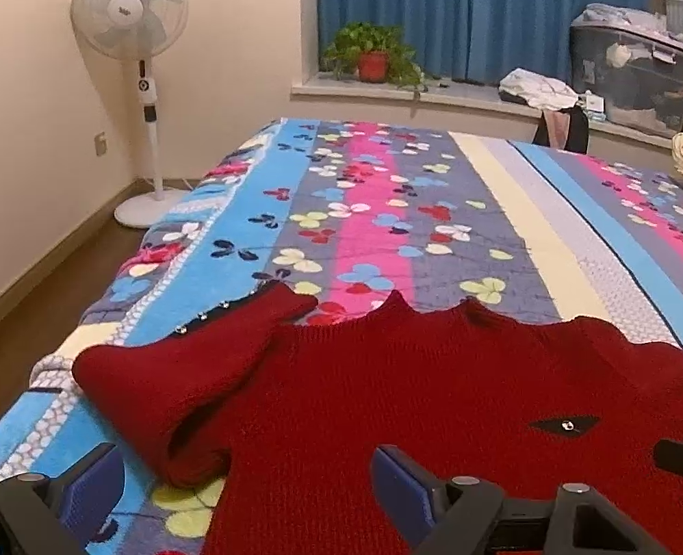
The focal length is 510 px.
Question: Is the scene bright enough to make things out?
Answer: Yes, the room is lit well enough to see things clearly, though the image is a little soft.

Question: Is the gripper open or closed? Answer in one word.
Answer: Open

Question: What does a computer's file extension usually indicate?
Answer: The type of file

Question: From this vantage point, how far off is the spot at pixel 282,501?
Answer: approximately 1.1 ft

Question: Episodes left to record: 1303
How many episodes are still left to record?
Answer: 1303 episodes

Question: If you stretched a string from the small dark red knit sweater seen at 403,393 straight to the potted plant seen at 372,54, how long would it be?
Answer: approximately 6.5 ft

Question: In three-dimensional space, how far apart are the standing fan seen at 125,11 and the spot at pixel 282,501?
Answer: approximately 5.9 ft

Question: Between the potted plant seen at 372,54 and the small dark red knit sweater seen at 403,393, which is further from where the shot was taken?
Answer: the potted plant

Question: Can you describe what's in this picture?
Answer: A red knitted garment lies on a bed with a colorful floral striped cover, with gripper fingers in the foreground and a fan, a plant and blue curtains in the background.

